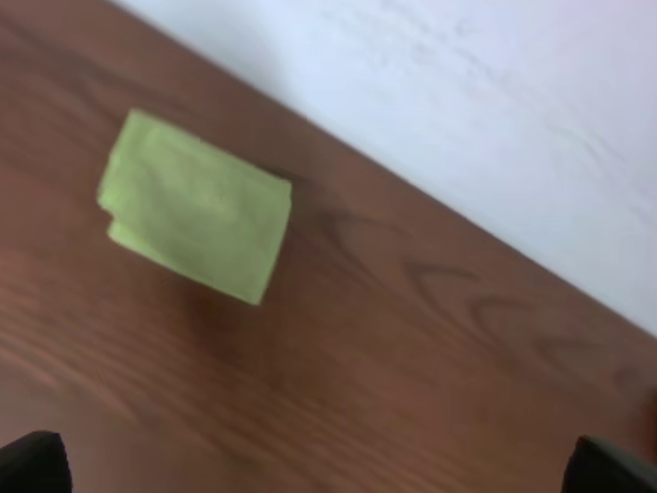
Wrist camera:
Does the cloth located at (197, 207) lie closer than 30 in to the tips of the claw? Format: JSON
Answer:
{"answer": true}
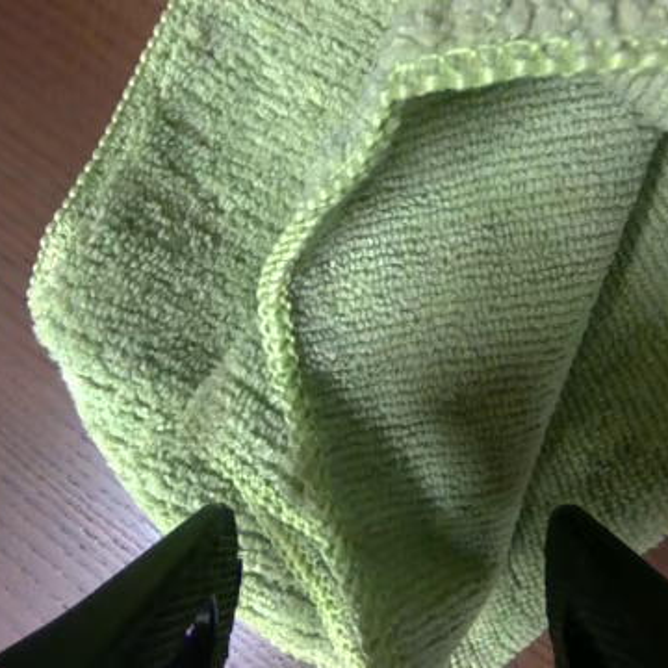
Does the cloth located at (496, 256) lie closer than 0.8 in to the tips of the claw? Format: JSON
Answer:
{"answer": false}
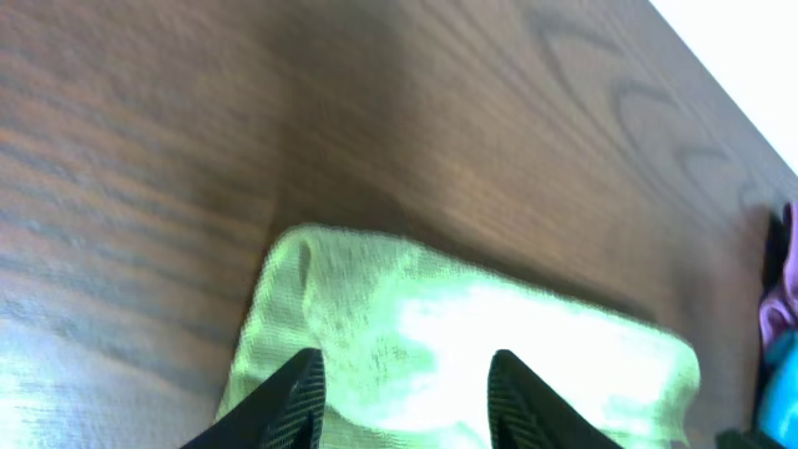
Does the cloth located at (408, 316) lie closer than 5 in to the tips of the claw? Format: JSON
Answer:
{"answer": true}
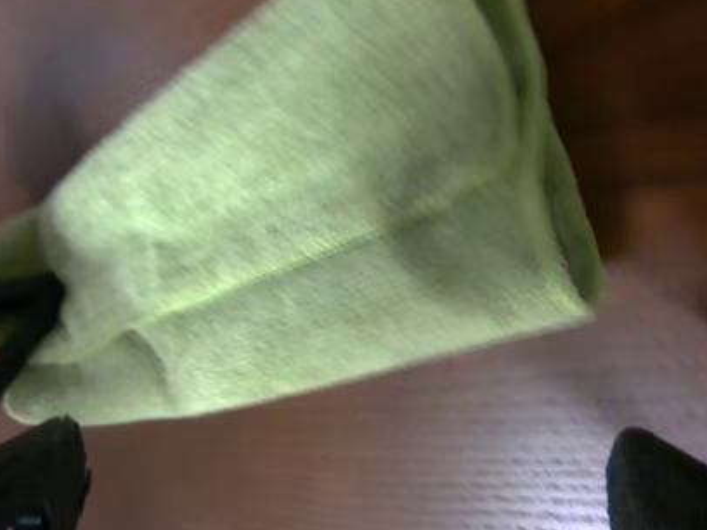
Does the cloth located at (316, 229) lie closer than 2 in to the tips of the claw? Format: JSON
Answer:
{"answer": false}
